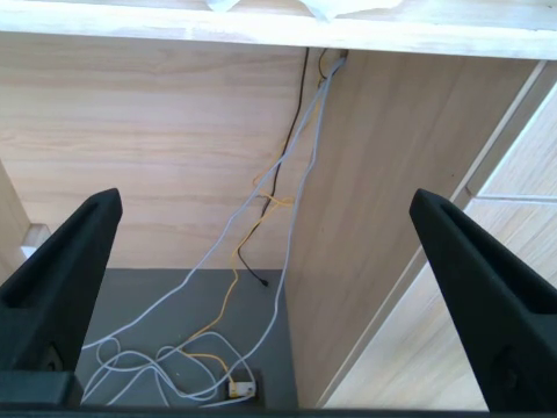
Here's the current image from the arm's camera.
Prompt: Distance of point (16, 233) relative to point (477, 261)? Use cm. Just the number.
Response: 105.4

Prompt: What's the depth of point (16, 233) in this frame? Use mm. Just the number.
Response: 887

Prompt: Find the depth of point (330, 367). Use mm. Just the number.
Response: 738

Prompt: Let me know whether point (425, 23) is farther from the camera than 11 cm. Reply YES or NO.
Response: YES

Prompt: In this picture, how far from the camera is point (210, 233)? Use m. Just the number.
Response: 1.062

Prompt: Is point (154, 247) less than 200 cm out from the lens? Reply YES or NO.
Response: YES

